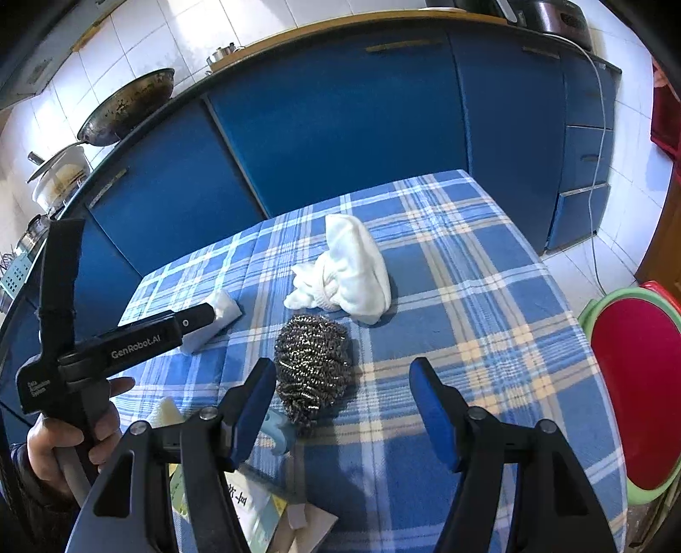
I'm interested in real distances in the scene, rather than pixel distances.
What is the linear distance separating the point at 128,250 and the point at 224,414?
62.6cm

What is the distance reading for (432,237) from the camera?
8.43 inches

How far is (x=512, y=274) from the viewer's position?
0.537 feet

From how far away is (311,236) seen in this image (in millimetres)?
270

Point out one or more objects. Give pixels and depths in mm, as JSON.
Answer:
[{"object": "torn green paper packet", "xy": [260, 511], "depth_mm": 92}, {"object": "steel ball", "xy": [313, 366], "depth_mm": 130}, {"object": "plastic bag", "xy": [225, 307], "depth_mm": 209}, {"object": "white cloth", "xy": [349, 272], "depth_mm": 156}]

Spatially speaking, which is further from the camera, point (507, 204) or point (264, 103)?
point (507, 204)

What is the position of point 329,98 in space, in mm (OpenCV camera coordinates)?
(-20, -338, 354)

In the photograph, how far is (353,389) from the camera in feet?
0.501

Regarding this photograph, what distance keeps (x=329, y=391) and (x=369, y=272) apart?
0.236ft

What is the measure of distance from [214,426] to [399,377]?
0.110m

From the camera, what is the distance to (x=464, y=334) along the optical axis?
151mm

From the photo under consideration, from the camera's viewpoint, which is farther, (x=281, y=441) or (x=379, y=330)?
(x=379, y=330)

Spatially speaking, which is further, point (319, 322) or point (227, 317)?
point (227, 317)

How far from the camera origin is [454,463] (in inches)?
2.40

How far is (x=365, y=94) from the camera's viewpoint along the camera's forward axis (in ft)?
1.167

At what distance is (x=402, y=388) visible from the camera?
144mm

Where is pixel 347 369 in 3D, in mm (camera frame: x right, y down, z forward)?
(4, 41, 141)

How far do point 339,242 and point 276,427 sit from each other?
11.3 cm
